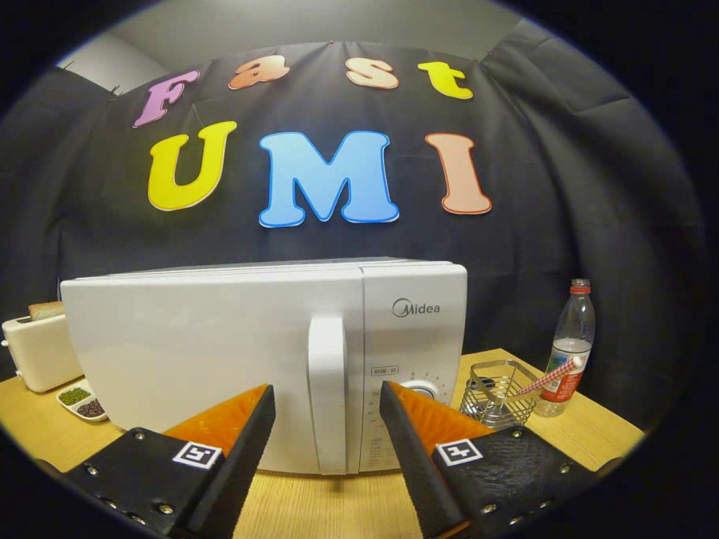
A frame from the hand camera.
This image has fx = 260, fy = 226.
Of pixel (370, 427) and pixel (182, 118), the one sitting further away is pixel (182, 118).
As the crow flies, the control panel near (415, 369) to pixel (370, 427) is 6 centimeters.
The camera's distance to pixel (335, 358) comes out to 13 centimeters.
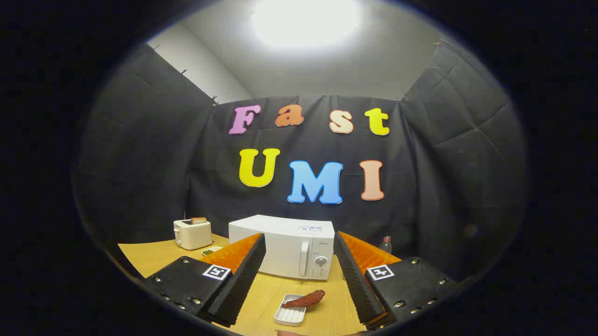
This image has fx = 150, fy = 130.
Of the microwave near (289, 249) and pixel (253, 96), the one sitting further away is pixel (253, 96).
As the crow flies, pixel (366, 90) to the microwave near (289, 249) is 271 centimeters.
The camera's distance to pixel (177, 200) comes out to 89 centimeters.
